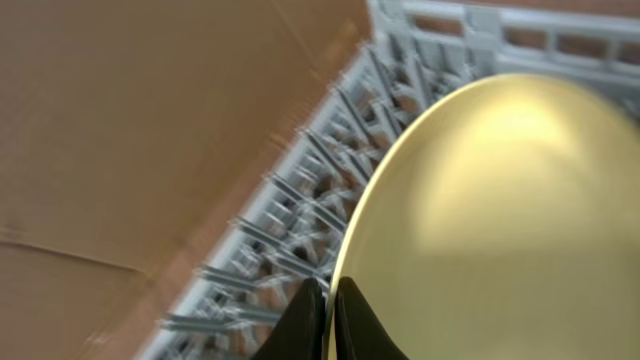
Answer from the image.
Tell me: the spot at [66, 326] or the spot at [392, 134], which is nearer the camera? The spot at [392, 134]
Which is the more distant of the spot at [23, 63] and the spot at [403, 85]? The spot at [403, 85]
What distance separates the spot at [161, 345] from the camera? Approximately 35.4 centimetres
Seen from the camera, which is farther off, the spot at [135, 196] or the spot at [421, 26]? The spot at [135, 196]
